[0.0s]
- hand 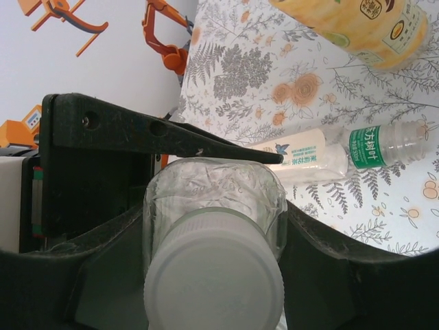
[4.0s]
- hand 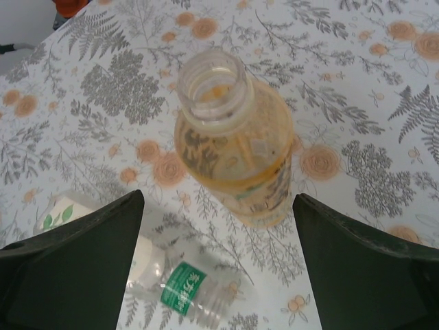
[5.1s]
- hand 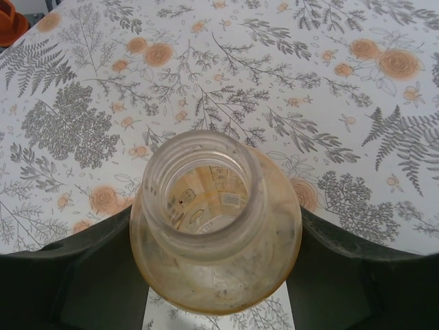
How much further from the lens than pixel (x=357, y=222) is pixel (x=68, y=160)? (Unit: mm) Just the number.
79
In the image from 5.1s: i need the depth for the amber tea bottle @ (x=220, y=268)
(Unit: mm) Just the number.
96
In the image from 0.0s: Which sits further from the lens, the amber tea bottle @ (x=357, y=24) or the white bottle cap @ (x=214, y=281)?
amber tea bottle
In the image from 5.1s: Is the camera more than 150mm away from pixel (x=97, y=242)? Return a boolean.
False
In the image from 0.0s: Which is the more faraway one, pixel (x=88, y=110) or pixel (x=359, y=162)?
pixel (x=359, y=162)
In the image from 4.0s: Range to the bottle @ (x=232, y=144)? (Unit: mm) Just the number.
117
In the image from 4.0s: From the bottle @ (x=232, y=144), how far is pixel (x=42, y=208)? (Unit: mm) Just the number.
340
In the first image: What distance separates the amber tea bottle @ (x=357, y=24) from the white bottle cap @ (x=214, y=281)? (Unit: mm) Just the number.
220
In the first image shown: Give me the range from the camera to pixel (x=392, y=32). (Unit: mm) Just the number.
224
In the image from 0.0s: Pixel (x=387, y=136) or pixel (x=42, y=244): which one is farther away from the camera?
pixel (x=387, y=136)
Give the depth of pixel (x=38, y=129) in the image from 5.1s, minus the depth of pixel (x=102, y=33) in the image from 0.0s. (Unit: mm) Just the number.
-238
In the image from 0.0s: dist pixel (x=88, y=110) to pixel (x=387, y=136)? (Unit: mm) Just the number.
245
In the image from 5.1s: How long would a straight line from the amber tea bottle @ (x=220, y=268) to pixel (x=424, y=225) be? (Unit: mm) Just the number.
231
